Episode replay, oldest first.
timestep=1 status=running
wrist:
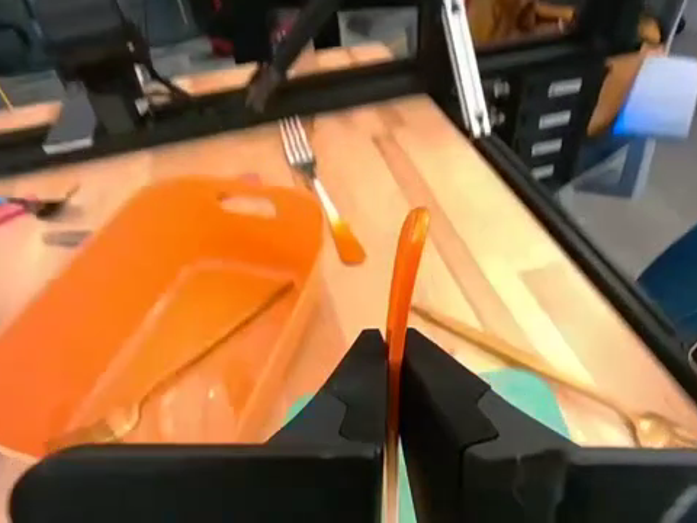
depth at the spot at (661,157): 57.2 inches
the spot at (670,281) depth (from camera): 19.8 inches
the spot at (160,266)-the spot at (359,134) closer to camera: the spot at (160,266)
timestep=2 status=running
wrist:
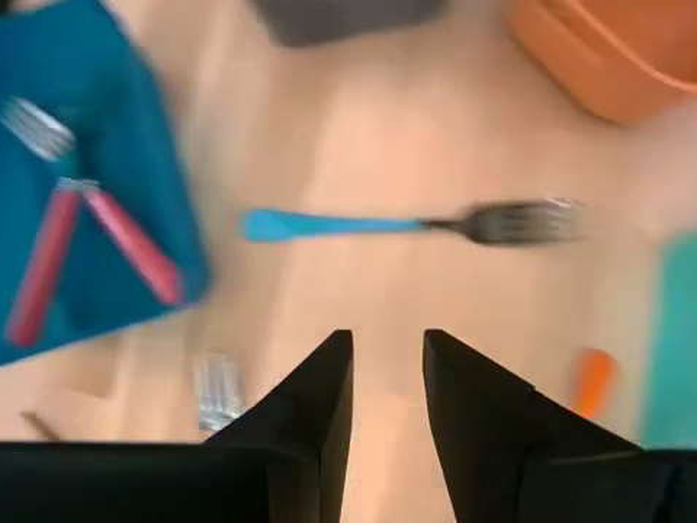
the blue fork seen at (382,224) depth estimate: 11.7 inches
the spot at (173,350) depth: 12.0 inches
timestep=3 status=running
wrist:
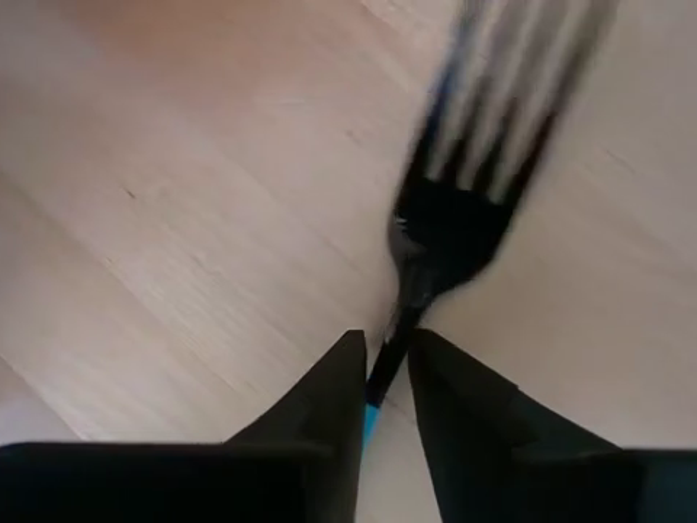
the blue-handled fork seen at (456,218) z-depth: 4.0 inches
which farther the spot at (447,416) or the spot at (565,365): the spot at (565,365)
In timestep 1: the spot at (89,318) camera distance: 11.7 inches
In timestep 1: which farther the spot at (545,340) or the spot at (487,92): the spot at (487,92)
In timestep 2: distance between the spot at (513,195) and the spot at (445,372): 9.1 inches
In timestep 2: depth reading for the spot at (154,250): 11.6 inches
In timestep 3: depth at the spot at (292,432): 2.4 inches
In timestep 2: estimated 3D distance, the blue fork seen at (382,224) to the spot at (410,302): 2.0 inches
